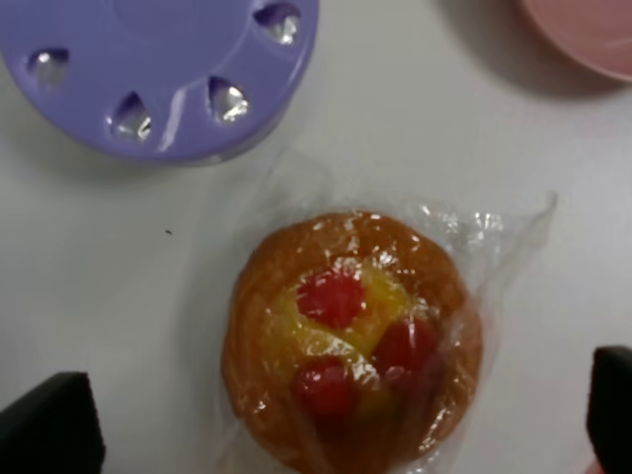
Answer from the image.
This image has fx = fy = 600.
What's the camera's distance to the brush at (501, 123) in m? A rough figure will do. Not in the image
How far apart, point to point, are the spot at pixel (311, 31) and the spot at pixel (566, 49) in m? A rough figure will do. 0.09
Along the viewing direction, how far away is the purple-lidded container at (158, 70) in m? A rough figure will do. 0.14
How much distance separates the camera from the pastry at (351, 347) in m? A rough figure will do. 0.16
